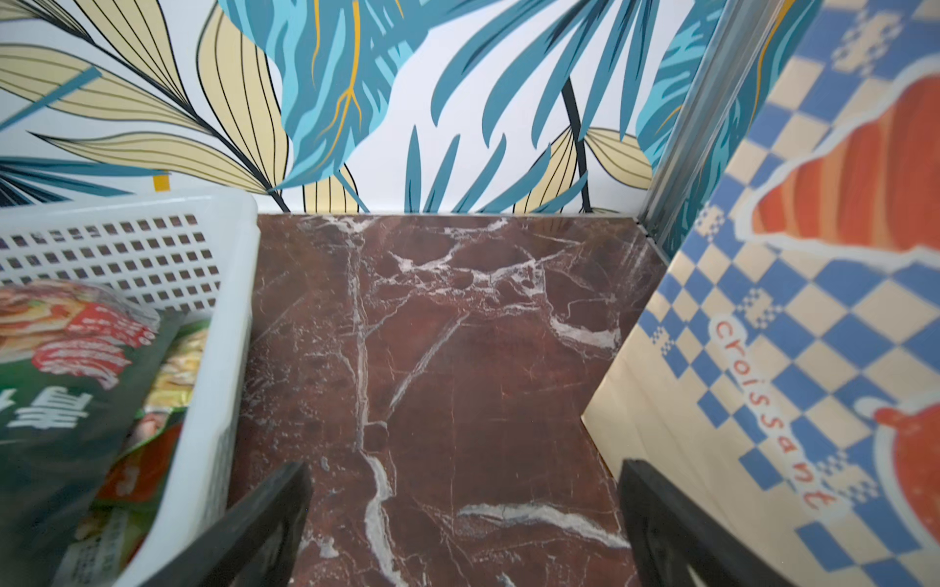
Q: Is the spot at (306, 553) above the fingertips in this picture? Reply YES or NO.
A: NO.
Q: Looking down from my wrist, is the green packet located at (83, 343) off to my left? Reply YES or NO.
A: YES.
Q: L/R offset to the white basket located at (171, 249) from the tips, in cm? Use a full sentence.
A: The side offset from the fingertips to the white basket located at (171, 249) works out to 24 cm to the left.
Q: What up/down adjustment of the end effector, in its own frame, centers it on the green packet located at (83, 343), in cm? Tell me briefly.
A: It's 3 cm down in the gripper's frame.
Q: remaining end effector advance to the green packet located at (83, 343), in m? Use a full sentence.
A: In the gripper's forward direction, the gap from the tips to the green packet located at (83, 343) measures 0.10 m.
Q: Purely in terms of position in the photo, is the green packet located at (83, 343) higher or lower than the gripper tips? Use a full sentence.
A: In the photo, the green packet located at (83, 343) appears higher than the gripper tips.
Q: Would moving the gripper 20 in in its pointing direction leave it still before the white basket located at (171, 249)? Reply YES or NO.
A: NO.
